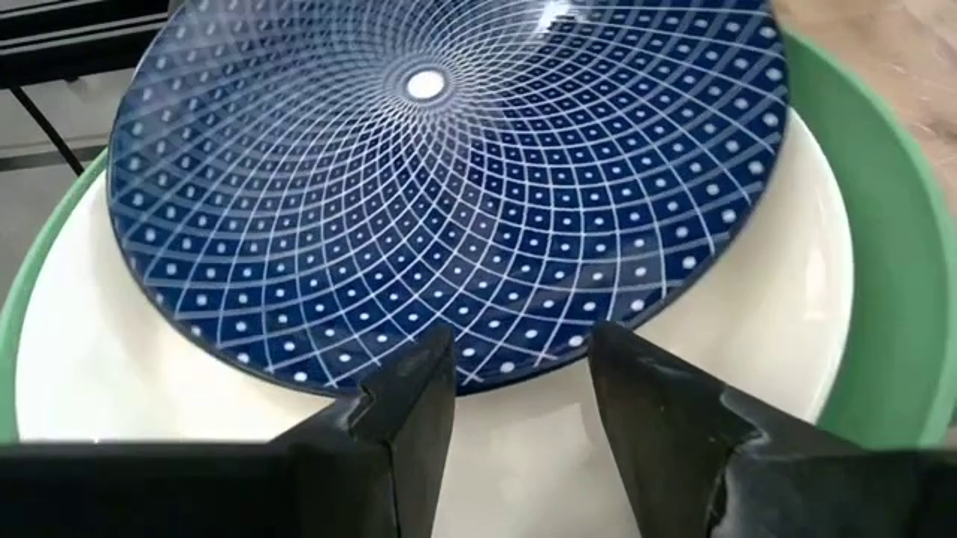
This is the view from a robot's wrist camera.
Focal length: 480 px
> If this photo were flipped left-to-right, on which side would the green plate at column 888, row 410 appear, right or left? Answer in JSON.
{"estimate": "left"}
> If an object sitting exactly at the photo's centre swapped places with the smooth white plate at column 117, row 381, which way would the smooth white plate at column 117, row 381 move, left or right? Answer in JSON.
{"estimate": "right"}
